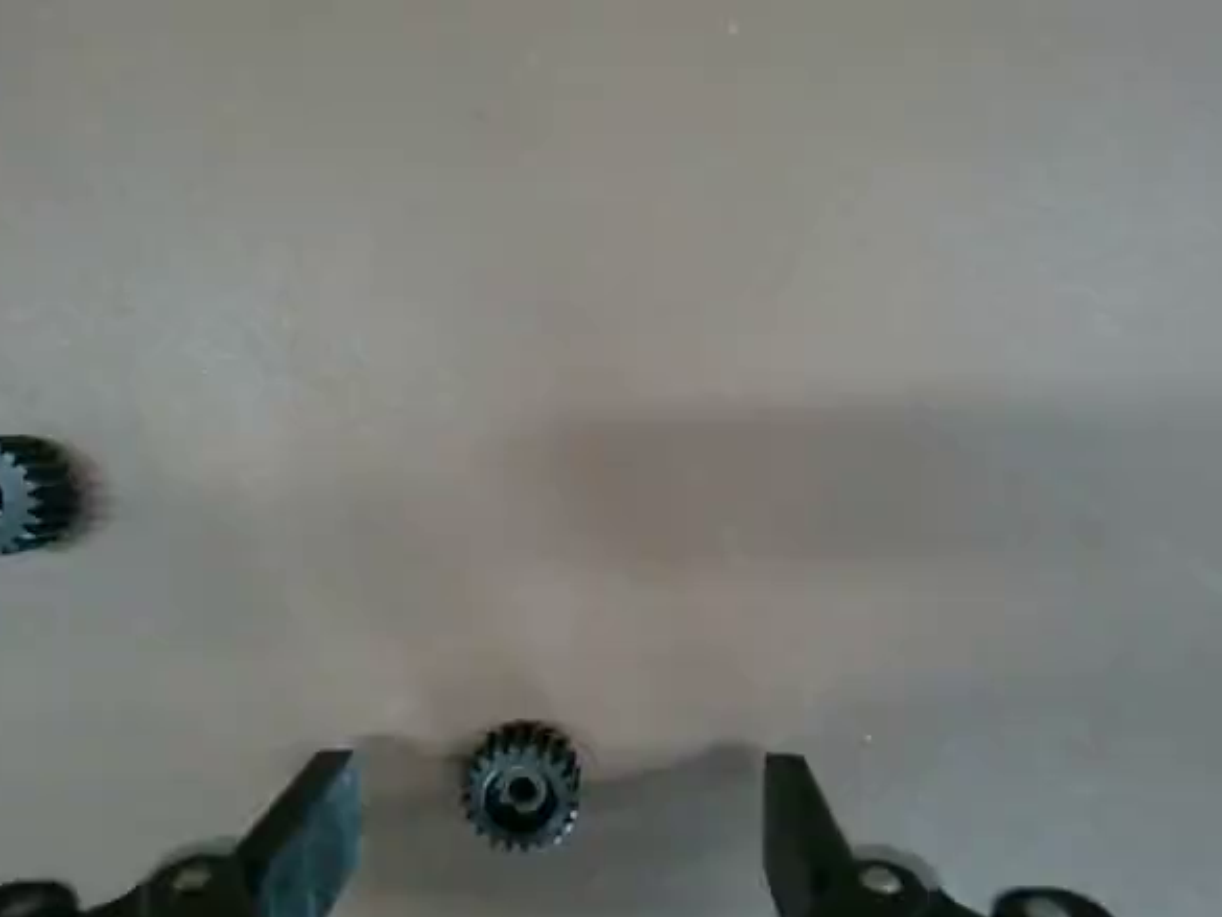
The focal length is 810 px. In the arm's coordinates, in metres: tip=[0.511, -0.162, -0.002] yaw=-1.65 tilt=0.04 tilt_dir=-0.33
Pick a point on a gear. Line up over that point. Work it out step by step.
Gear: pixel (523, 773)
Going straight down, the gripper lands at: (564, 775)
Offset right in the picture ≈ -0.007 m
Offset up in the picture ≈ 0.003 m
Picture right, in the arm's axes = (cos(yaw), sin(yaw)) = (cos(-1.65), sin(-1.65)) = (-0.079, -0.997)
Picture up, in the arm's axes = (-sin(yaw), cos(yaw)) = (0.997, -0.079)
Move = offset right × picture right + offset up × picture up = -0.007 × (-0.079, -0.997) + 0.003 × (0.997, -0.079) = (0.004, 0.007) m
Target = tip + move = (0.511, -0.162) + (0.004, 0.007) = (0.515, -0.155) m
Length of the move = √(0.004² + 0.007²) = 0.008 m
Lined up before moving (within 0.02 m)? 0.008 < 0.02, so yes
